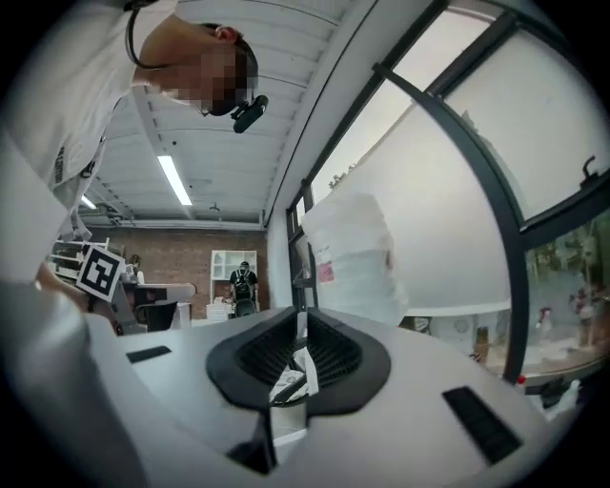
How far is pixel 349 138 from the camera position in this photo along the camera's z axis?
4.098 ft

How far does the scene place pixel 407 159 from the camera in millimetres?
719

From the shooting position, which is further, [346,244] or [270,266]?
[270,266]

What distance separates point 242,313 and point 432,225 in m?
2.556

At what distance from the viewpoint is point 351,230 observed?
0.372m

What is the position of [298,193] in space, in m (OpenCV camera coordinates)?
(-0.120, -0.789, 2.446)

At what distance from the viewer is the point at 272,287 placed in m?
2.885

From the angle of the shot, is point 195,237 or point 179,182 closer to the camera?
point 179,182

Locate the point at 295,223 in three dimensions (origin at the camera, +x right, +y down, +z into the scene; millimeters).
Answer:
(-187, -301, 2740)

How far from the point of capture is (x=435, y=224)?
60.2 centimetres

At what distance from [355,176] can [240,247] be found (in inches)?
120.85

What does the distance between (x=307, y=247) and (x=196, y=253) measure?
8.745 ft

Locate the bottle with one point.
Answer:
(569, 396)

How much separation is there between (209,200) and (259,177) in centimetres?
131.0

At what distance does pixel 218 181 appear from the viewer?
2229mm

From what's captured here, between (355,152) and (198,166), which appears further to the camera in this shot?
(198,166)

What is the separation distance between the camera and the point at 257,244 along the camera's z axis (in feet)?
11.667

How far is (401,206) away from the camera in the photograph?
31.21 inches
